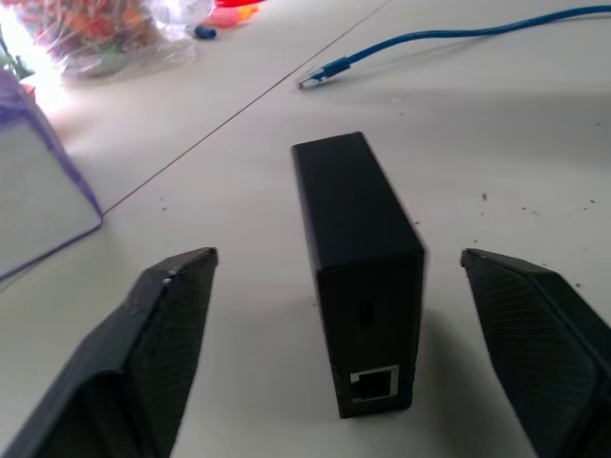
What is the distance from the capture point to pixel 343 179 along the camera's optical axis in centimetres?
8.9

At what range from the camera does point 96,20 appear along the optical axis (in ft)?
1.211

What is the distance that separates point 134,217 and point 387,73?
189 mm

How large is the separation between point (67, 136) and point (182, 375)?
28.4 cm

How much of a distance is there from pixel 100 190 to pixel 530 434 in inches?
8.77

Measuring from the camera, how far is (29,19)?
1.172 ft

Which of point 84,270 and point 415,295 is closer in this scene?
point 415,295

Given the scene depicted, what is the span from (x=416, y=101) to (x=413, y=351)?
0.179 m

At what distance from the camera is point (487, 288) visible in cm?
9.0

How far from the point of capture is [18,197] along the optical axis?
16.2 centimetres

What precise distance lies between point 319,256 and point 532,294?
1.62 inches

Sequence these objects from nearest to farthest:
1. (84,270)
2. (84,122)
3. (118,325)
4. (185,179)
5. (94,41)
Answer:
1. (118,325)
2. (84,270)
3. (185,179)
4. (84,122)
5. (94,41)

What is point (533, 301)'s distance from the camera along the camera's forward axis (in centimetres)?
7.1

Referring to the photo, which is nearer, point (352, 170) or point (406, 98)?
point (352, 170)

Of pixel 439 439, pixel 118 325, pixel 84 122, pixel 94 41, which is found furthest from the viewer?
pixel 94 41

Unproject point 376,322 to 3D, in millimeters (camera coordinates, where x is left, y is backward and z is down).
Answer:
(-14, -74, 18)

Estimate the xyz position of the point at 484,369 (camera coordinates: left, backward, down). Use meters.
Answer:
(-0.045, -0.095, 0.035)

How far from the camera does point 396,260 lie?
0.218 ft

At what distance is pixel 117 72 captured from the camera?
386mm

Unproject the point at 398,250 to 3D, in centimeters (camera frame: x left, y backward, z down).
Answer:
(-1.6, -6.7, 0.3)

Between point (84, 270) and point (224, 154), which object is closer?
point (84, 270)

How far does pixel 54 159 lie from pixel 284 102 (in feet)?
0.469

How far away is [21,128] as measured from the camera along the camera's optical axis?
0.155 m
